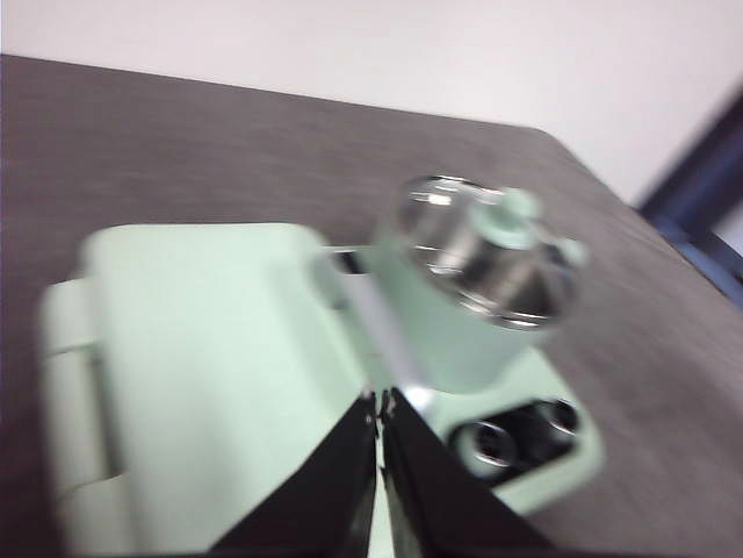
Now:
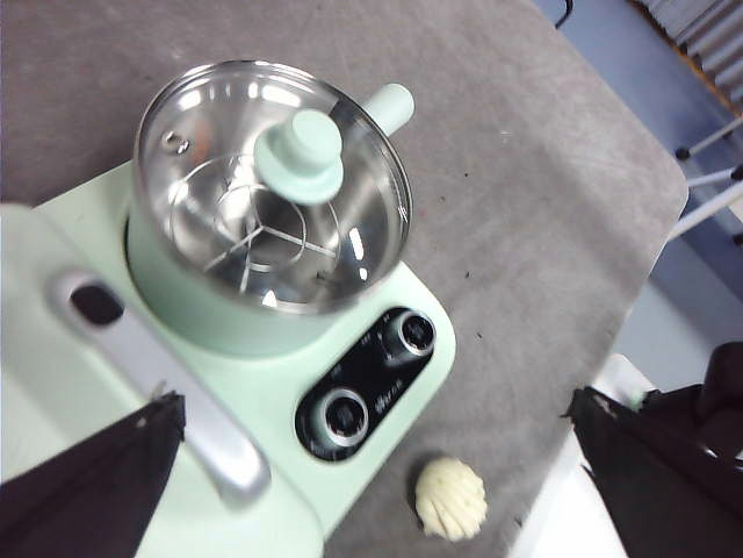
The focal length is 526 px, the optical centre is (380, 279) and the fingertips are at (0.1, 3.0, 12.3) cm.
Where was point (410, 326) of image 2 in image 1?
[561, 410]
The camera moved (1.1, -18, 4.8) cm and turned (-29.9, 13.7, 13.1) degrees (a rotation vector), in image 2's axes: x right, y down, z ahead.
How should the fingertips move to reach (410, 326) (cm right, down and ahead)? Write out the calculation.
Same point in image 1: (561, 410)
Lens distortion: small
Corrected for the turn = (561, 410) rotated by (29.9, -13.7, -13.1) degrees = (422, 101)
Parallax in y = 101 − 326 = -225 px
Pixels from centre = 101 − 279 = -178 px
Depth = (focal length × move down − pixels from centre × move ahead) ÷ parallax = (526 × (-18) − (-178) × 4.8) ÷ (-225) = (-9468 − (-854.4)) ÷ (-225) = -8613.6 ÷ (-225) = 38.3 cm
Right of the camera = (x − centre x) × depth ÷ focal length = (410 − 380) × 38.3 ÷ 526 = 2.2 cm
Down from the camera = (y − centre y) × depth ÷ focal length = (326 − 279) × 38.3 ÷ 526 = 3.4 cm
From the fingertips = (right, down, depth) − fingertips = (2.2, 3.4, 38.3) − (0.1, 3.0, 12.3) = (2.1, 0.4, 26.0) cm
Is that point where the fingertips would close? no
